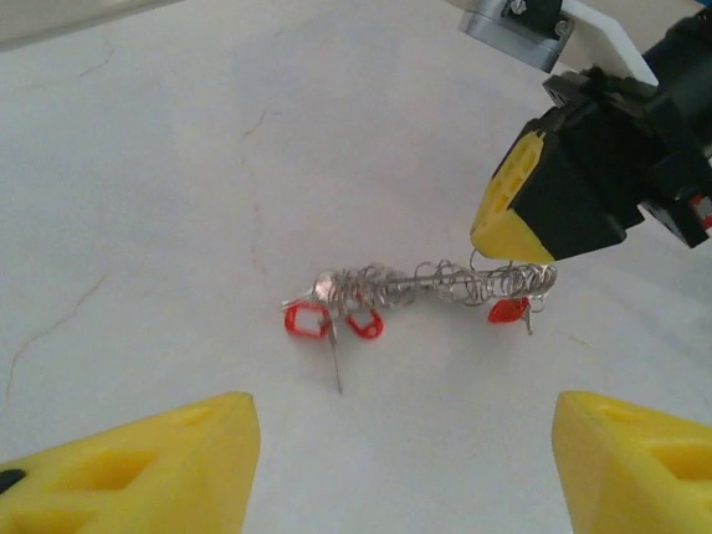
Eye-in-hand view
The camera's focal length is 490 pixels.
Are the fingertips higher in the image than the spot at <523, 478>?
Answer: Yes.
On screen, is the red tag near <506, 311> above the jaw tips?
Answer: Yes.
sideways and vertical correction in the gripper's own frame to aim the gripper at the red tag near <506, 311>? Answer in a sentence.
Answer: Go 82 mm to the right and 149 mm down.
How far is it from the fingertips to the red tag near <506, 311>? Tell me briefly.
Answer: roughly 306 mm
